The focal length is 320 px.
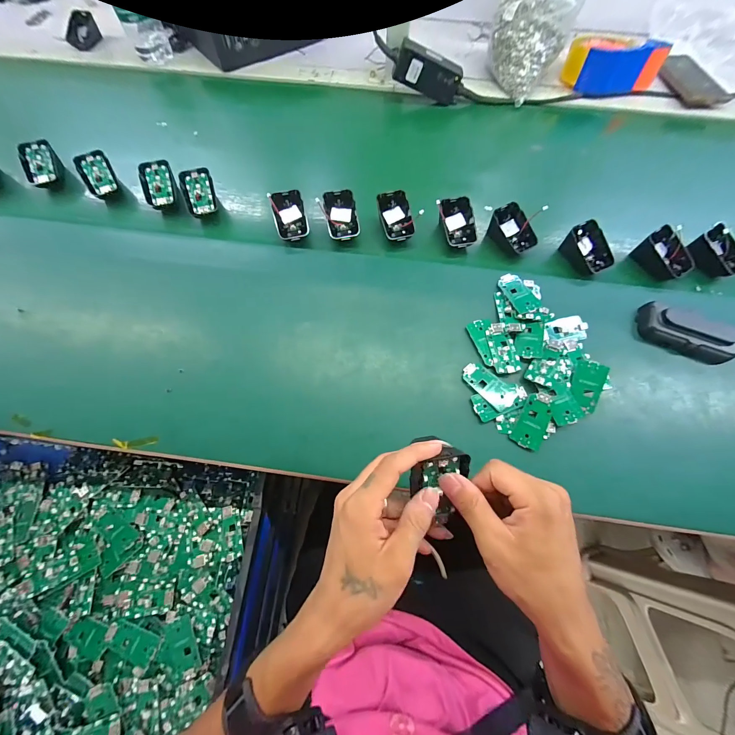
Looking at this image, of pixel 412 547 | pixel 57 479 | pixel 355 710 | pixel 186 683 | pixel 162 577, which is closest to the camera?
pixel 412 547

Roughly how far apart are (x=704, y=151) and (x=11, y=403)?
3.963ft

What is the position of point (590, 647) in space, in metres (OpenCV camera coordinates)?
(0.148, 0.186, 0.214)

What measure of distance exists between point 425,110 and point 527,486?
2.176 ft

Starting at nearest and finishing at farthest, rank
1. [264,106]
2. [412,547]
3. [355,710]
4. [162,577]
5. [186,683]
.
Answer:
[412,547]
[355,710]
[186,683]
[162,577]
[264,106]

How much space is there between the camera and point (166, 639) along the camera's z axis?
1.254ft

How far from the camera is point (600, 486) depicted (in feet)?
1.203

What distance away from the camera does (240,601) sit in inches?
14.16

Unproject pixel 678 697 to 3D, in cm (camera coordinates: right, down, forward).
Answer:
(69.5, 73.8, 71.9)

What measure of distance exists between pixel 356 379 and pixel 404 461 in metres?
0.165

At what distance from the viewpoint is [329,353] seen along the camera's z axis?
400 millimetres

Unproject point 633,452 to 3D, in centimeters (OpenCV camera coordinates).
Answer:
(30.4, 9.8, 36.9)

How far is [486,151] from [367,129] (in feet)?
0.834

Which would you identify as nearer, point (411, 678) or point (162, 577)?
point (411, 678)

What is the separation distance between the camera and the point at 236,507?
432 mm

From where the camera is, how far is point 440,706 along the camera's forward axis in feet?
1.086

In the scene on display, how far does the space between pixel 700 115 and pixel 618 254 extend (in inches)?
16.81

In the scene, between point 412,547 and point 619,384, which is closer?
point 412,547

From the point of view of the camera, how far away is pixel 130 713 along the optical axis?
36.2 cm

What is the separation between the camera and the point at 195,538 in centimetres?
41.5

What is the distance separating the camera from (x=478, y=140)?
655 mm

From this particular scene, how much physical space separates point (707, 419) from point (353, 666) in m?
0.495

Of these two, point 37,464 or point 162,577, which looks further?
point 37,464
